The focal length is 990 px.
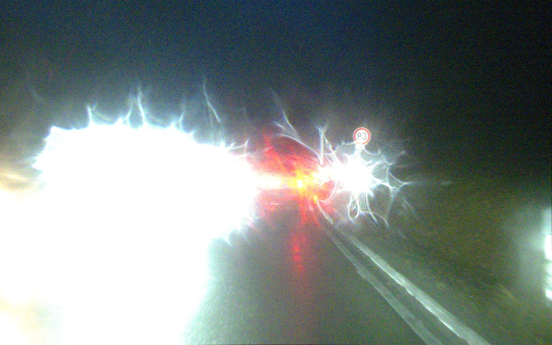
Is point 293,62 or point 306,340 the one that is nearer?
point 306,340

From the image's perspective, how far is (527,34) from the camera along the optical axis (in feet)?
80.9

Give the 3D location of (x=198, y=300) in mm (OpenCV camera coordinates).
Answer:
(-829, 1436, 10823)

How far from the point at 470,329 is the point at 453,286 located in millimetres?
2702

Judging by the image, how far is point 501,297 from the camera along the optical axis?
9.90 metres

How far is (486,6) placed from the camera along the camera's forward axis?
26126mm

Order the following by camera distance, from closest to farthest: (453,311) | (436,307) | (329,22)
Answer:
(453,311), (436,307), (329,22)

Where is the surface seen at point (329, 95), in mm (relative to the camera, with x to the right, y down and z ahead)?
(1850, -2469, 33231)

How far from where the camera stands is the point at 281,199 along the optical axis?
2449cm

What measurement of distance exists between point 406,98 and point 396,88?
0.47 m

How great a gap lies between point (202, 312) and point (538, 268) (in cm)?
339

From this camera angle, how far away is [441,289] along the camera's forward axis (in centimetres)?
1050

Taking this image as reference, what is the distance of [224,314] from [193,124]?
6816 centimetres

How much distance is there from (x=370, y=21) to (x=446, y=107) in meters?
3.83

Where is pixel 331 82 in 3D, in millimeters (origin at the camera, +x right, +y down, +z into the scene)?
(1934, -2925, 33357)

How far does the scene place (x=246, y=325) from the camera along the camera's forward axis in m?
9.17

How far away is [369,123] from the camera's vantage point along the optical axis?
33.1 meters

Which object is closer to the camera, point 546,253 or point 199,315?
point 546,253

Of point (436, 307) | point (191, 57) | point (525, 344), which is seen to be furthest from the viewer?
point (191, 57)

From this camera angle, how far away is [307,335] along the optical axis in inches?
337

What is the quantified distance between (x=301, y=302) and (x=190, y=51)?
67.2 meters

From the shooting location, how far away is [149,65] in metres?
69.8

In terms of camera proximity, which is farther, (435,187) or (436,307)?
(435,187)
